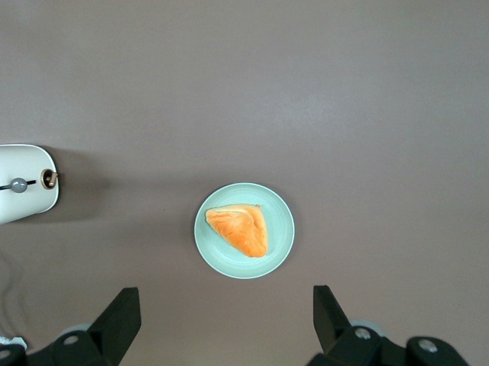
What depth does the camera see the plate at [225, 258] at? -> 606 millimeters.
Let's figure out how wide the plate at [225, 258] is. -> 201 millimeters.
